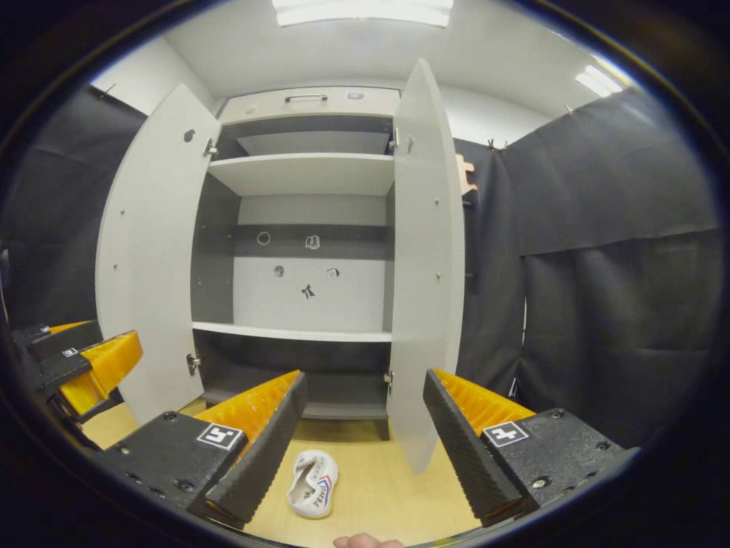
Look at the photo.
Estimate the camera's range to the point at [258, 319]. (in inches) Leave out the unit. 28.4
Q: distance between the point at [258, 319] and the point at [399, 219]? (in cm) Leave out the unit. 56.7
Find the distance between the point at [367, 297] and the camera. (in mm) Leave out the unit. 748
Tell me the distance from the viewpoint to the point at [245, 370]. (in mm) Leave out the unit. 619
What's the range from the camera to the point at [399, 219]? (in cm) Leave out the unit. 45.7
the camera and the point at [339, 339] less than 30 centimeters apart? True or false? false
